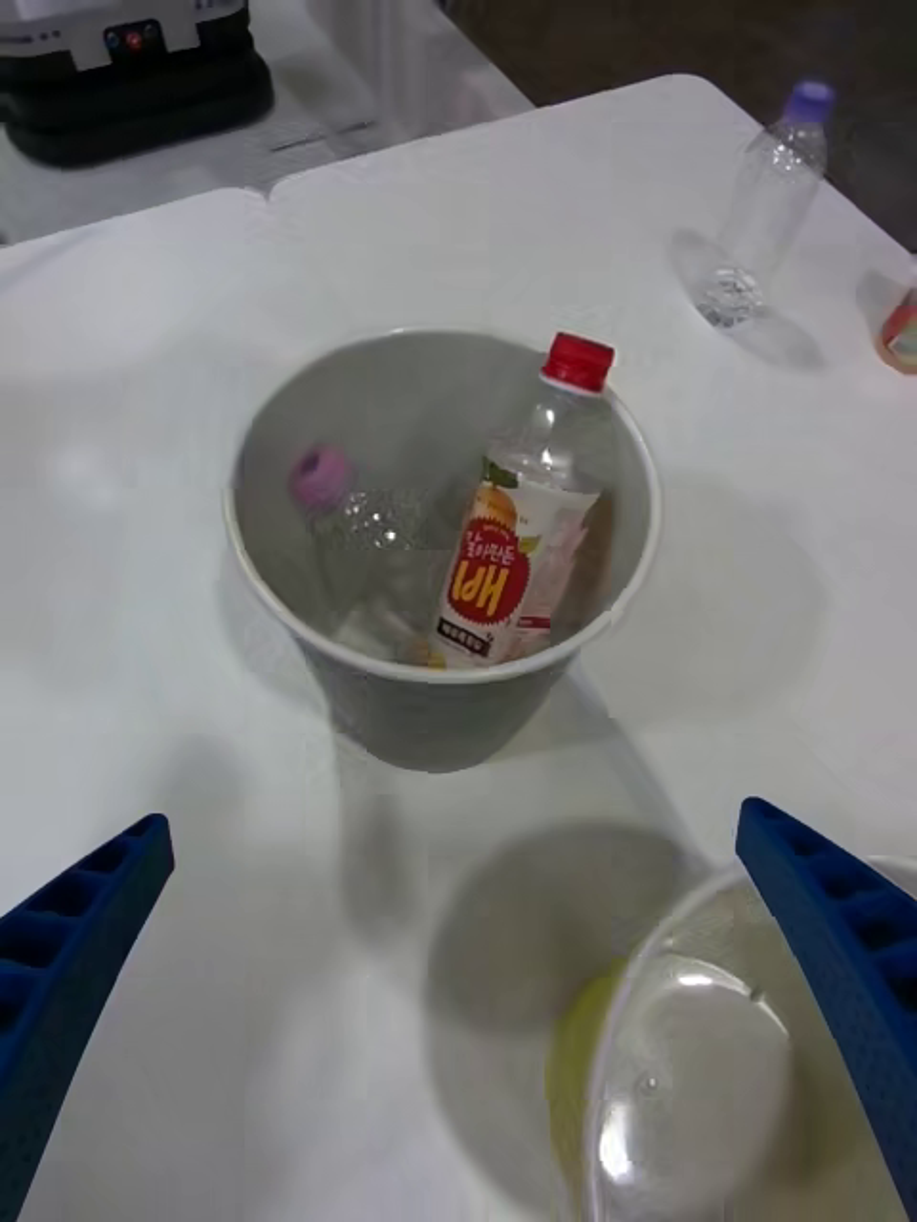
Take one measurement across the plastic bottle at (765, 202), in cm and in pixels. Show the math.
Physical size: about 6.5 cm
Endpoints: (735, 190), (804, 219)
Size in pixels = sqrt((804 - 735)^2 + (219 - 190)^2) = 75 px
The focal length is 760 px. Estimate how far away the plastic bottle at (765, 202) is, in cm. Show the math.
Distance = focal length * physical size / size in pixels = 760 * 6.5 / 75 = 65.9 cm
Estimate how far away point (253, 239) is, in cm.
76.6
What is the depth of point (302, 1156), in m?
0.41
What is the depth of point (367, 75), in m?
2.29
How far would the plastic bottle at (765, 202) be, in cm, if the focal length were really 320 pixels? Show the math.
Distance = focal length * physical size / size in pixels = 320 * 6.5 / 75 = 27.7 cm
